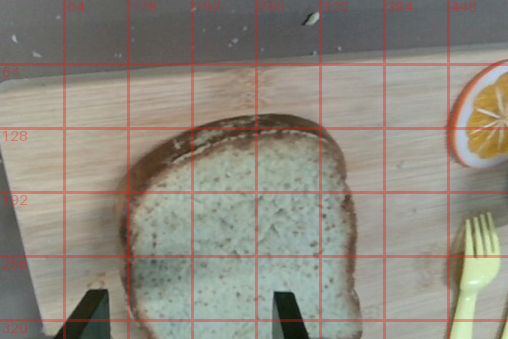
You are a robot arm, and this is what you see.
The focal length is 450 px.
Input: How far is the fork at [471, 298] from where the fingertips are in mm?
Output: 206 millimetres
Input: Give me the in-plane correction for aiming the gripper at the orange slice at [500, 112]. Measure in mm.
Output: Right by 151 millimetres, up by 72 millimetres
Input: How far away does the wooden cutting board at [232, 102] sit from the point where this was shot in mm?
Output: 186 millimetres
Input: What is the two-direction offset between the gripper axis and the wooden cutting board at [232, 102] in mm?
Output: Right by 15 millimetres, up by 76 millimetres
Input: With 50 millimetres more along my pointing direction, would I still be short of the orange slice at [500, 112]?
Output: Yes
